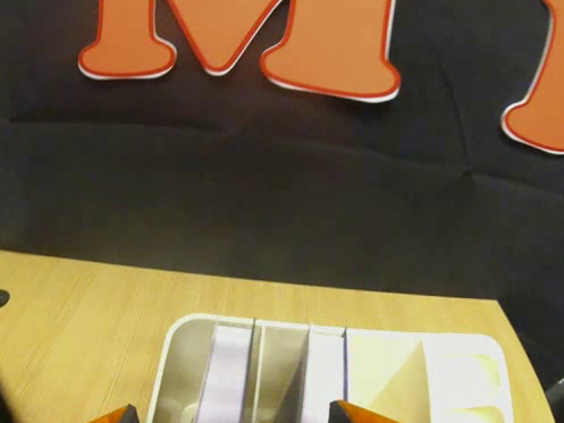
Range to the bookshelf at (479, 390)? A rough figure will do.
29 cm

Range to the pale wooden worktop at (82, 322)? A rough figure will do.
49 cm

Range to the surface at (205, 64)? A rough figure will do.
36 cm

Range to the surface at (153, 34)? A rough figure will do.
34 cm

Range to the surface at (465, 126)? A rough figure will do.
40 cm

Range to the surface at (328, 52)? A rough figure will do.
35 cm

